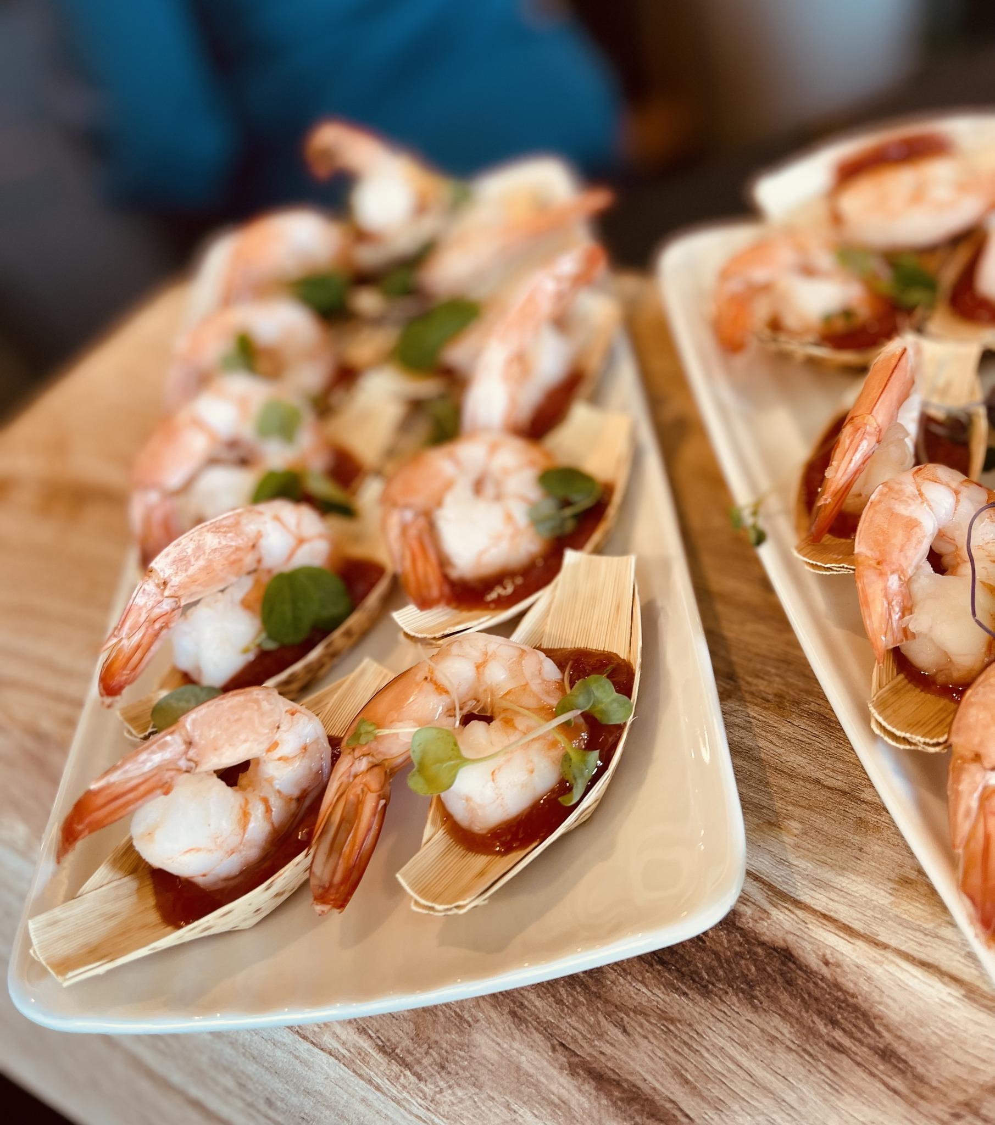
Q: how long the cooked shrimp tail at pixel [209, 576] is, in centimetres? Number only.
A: 6.5
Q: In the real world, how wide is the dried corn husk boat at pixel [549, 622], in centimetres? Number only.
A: 3.9
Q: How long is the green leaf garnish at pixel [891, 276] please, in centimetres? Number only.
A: 3.1
